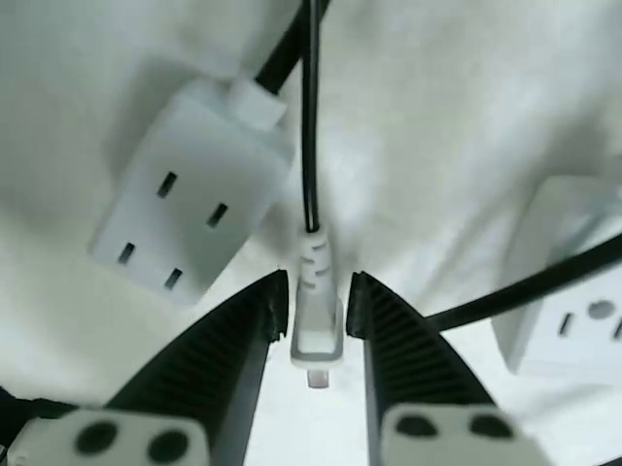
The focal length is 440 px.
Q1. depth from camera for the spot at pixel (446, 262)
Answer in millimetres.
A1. 126 millimeters

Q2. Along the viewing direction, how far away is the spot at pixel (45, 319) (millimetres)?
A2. 160 millimeters

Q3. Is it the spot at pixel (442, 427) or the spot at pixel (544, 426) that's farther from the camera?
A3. the spot at pixel (544, 426)

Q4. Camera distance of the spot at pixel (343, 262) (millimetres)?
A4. 131 millimeters

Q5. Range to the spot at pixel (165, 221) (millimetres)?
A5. 106 millimeters

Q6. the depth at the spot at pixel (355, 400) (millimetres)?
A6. 167 millimeters

